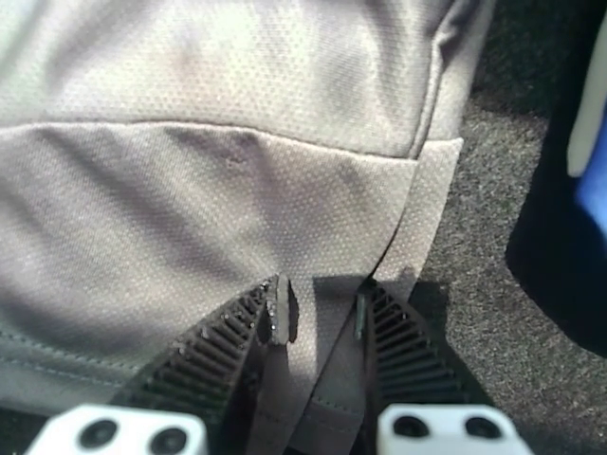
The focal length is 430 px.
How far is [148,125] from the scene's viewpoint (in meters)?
0.11

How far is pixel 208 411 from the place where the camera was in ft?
0.27

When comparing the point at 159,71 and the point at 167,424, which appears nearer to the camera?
the point at 167,424

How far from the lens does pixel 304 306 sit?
125 millimetres

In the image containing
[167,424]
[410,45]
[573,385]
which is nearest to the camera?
[167,424]

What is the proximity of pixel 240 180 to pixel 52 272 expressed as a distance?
0.06 m

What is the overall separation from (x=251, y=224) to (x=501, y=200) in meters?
0.07

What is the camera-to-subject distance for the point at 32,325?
127 mm

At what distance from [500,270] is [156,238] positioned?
0.10 metres

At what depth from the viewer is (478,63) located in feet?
0.36

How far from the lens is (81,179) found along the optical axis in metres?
0.12

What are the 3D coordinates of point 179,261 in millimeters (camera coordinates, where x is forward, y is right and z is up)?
(124, -34, -11)

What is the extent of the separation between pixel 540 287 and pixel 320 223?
0.07 meters

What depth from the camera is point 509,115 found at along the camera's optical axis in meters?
0.11

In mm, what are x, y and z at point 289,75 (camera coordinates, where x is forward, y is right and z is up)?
(109, -2, 37)

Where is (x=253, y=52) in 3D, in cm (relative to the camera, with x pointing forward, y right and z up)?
(10.9, -1.2, 4.3)

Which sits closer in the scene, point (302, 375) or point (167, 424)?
point (167, 424)

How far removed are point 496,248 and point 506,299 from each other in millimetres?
17

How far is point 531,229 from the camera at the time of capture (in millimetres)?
123

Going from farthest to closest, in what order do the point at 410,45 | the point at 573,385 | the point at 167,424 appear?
1. the point at 573,385
2. the point at 410,45
3. the point at 167,424

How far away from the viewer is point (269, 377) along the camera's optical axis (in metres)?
0.13

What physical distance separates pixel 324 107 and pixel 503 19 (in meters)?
0.05

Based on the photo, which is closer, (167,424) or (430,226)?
(167,424)
